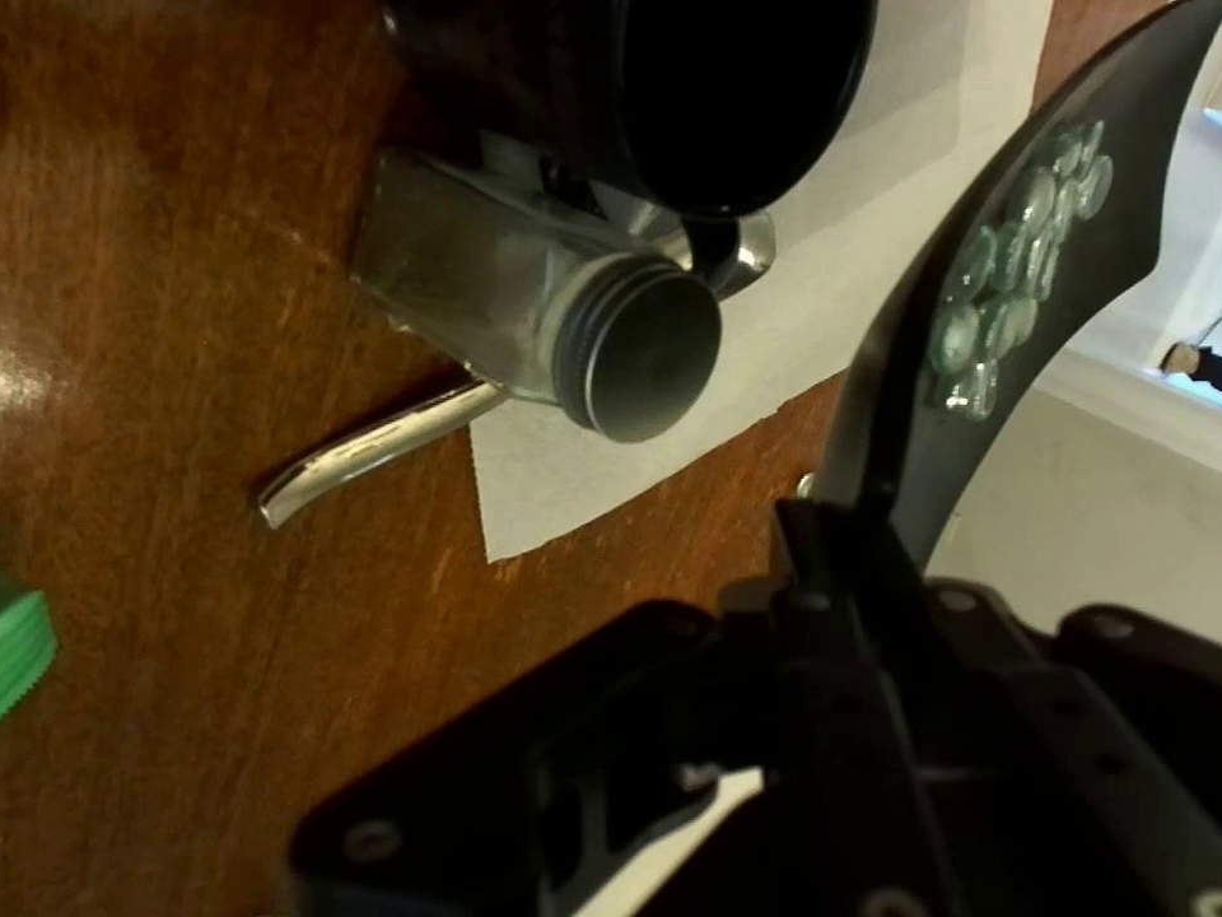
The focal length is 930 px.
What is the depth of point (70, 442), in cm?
23.5
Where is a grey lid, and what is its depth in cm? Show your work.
Pixel: (638, 339)
Opposite edges: (589, 427), (683, 271)
Apparent span = √((683 − 589)² + (427 − 271)²) = 182 px
True span ≈ 4.0 cm
Distance from the camera = focal length × true span / apparent span = 930 × 4.0 / 182 = 20.4 cm
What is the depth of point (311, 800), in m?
0.354
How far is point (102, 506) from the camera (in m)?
0.248
